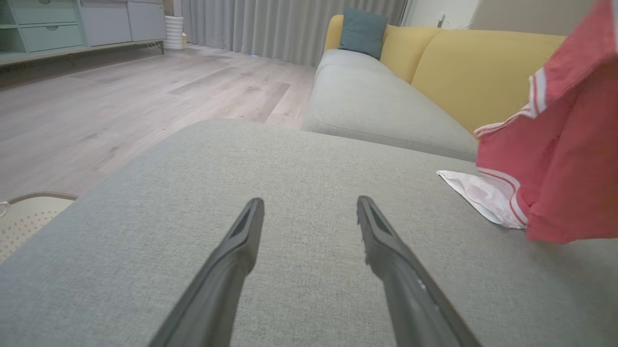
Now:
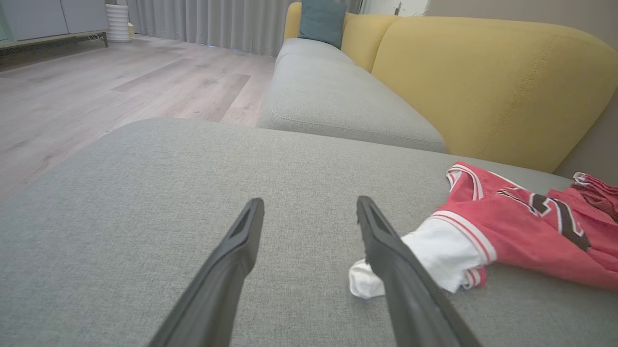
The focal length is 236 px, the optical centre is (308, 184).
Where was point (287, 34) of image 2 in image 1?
[327, 46]
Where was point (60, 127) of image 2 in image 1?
[125, 123]
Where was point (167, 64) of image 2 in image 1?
[216, 71]
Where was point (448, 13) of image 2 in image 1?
[495, 26]
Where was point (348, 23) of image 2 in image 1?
[389, 35]
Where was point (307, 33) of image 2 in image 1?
[347, 45]
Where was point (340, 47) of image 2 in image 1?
[379, 58]
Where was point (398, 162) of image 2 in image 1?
[441, 169]
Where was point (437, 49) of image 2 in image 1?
[483, 62]
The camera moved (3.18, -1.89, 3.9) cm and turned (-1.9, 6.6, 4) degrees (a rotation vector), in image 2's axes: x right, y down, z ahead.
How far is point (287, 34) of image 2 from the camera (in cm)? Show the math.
Same point in image 1: (327, 46)
Lens distortion: small
Corrected for the turn = (327, 46) rotated by (1.9, -6.6, -4) degrees = (290, 35)
Parallax in x = 290 - 287 = 3 px, too small to triangulate
Depth ≈ 255.2 cm
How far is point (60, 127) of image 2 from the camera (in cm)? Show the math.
Same point in image 1: (125, 123)
Lens distortion: too large to triangulate
Depth ≈ 99.4 cm
